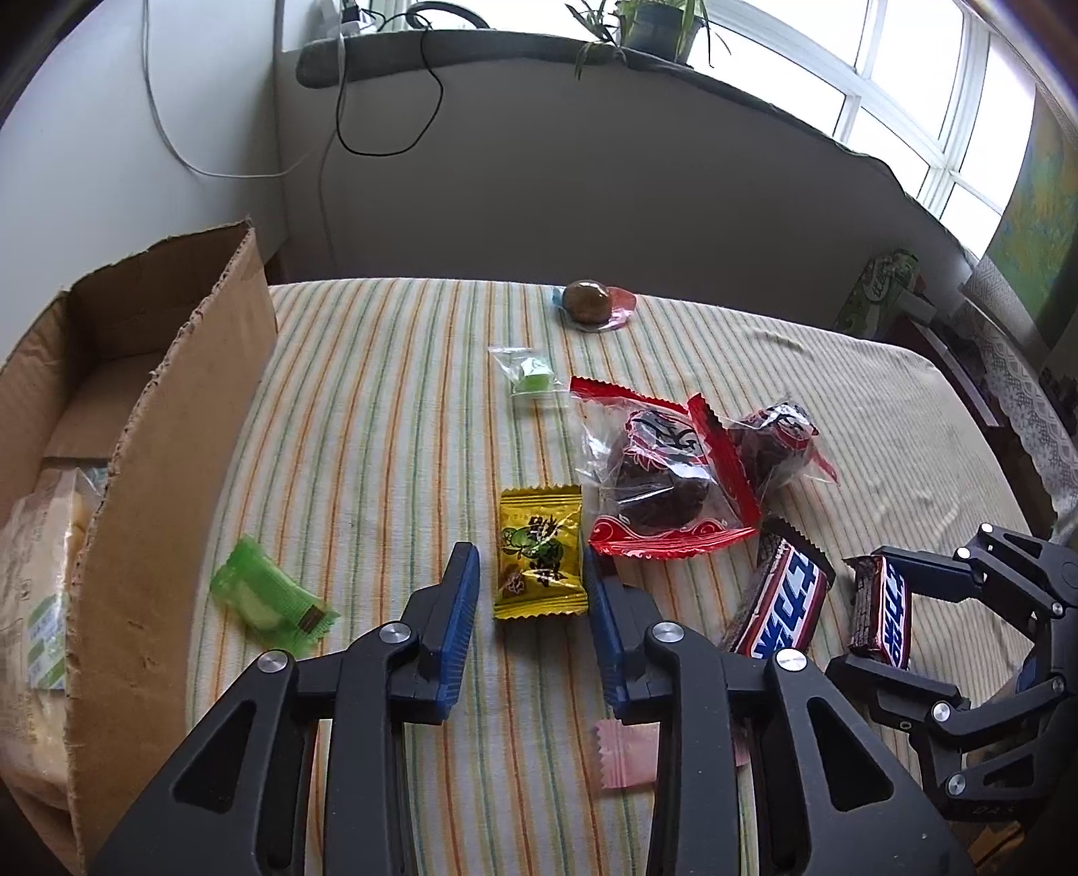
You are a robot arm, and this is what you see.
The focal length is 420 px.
> If you swept your gaze across the photo from one side edge to the other, which edge, right or left, should you start from to reach the cardboard box near column 200, row 341 as early as possible?
left
> Taking min over x of the image's centre point and the cardboard box near column 200, row 341, which would be picked, the centre or the object?
the object
